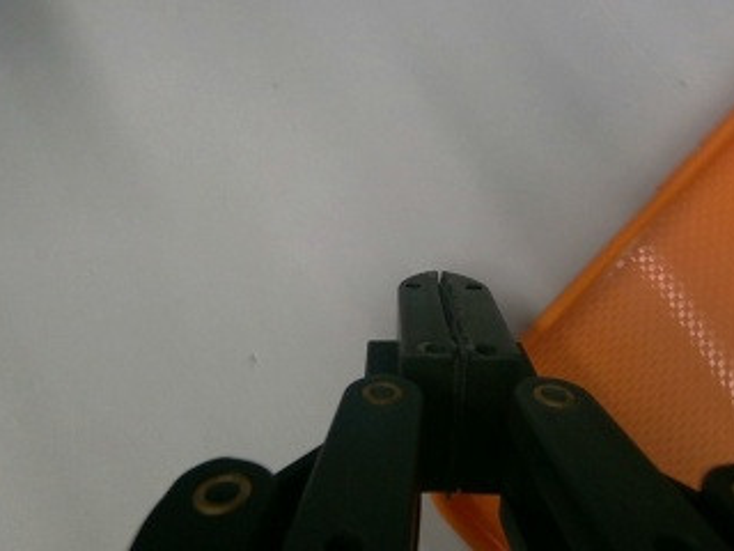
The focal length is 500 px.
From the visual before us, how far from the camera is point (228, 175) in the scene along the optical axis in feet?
0.450

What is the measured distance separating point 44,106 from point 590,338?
6.51 inches

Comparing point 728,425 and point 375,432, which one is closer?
point 375,432

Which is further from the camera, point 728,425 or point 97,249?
point 97,249

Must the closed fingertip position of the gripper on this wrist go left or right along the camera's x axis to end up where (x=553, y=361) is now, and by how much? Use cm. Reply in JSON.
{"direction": "right", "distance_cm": 2.5}

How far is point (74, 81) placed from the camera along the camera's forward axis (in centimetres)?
15.2

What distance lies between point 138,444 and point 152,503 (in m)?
0.015

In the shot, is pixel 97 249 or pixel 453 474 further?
pixel 97 249

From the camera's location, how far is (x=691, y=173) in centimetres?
11.7

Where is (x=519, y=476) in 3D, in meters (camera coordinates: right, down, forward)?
(0.022, 0.028, 0.069)

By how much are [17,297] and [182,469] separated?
0.068 metres

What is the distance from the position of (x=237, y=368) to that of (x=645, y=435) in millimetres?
92

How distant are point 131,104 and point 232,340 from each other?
77 millimetres

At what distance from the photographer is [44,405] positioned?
0.132 meters

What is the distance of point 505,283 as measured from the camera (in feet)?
0.392

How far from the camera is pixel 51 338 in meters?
0.136

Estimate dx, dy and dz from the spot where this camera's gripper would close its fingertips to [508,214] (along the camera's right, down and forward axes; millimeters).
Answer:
(21, -22, 11)

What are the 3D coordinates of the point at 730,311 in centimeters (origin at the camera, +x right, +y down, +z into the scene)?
(8.4, 0.8, 11.0)

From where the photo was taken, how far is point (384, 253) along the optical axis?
4.95 inches

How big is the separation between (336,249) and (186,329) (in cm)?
4.4

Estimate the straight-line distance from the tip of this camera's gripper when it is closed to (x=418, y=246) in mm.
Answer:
19

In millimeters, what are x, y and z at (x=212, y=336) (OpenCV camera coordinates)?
(-39, 15, 128)

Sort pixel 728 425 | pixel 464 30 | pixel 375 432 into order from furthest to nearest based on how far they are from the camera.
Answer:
1. pixel 464 30
2. pixel 728 425
3. pixel 375 432

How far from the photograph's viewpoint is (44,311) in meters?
0.138

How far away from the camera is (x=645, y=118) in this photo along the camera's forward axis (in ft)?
0.401

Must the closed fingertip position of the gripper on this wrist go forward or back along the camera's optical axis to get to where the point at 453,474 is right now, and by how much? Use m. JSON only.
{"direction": "back", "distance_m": 0.035}

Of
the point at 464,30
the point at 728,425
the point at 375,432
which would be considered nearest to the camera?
the point at 375,432
